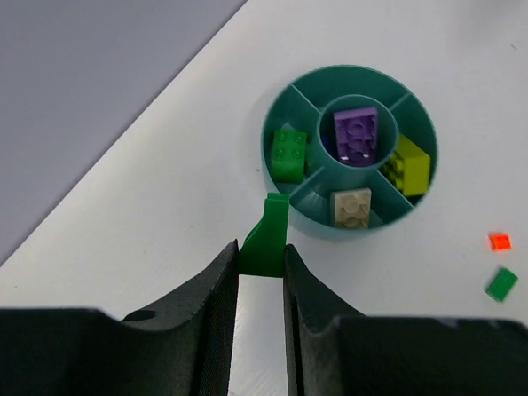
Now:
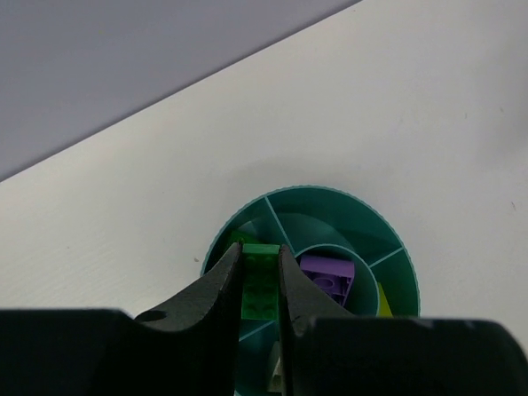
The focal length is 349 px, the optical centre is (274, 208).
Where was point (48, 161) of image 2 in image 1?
[125, 133]
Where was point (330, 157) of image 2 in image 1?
[334, 60]
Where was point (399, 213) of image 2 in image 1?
[407, 85]
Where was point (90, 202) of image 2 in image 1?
[165, 152]
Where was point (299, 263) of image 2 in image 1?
[331, 117]
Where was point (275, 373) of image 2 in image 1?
[341, 210]
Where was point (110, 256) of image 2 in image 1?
[193, 185]
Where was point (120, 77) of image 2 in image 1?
[155, 49]
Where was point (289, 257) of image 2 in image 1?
on the gripper
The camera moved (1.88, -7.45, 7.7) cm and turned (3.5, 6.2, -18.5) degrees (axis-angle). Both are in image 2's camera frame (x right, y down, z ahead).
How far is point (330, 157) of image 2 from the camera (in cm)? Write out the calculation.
In image 1: (334, 60)
Lens distortion: small
Corrected for the turn = (334, 60) rotated by (-3.5, -6.2, 18.5) degrees = (334, 106)
Shift in y = 106 - 157 = -51 px
Pixels from centre = 106 - 208 = -102 px
Depth = (focal length · move down - pixels from centre · move ahead) / shift = (349 · (-7.45) - (-102) · 7.7) / (-51) = (-2600.05 - (-785.4)) / (-51) = -1814.65 / (-51) = 35.6 cm
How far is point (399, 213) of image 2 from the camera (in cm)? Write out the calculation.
In image 1: (407, 85)
Lens distortion: small
Corrected for the turn = (407, 85) rotated by (-3.5, -6.2, 18.5) degrees = (391, 152)
Shift in y = 152 - 213 = -61 px
Pixels from centre = 152 - 208 = -56 px
Depth = (focal length · move down - pixels from centre · move ahead) / shift = (349 · (-7.45) - (-56) · 7.7) / (-61) = (-2600.05 - (-431.2)) / (-61) = -2168.85 / (-61) = 35.6 cm
